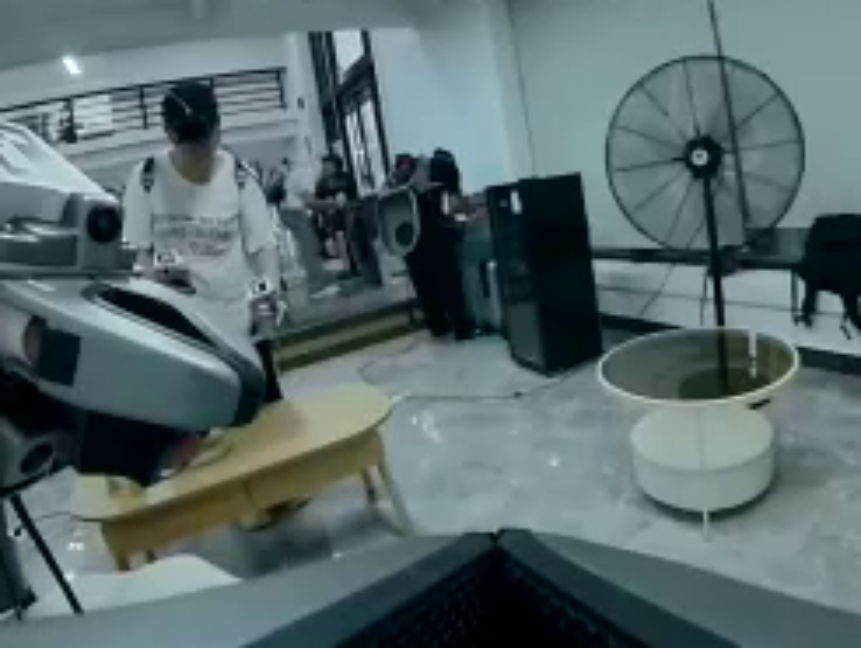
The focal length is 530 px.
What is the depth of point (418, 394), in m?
2.837
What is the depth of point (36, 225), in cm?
17.7
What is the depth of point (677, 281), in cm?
277.4
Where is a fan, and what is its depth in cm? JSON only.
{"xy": [701, 145], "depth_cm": 197.6}
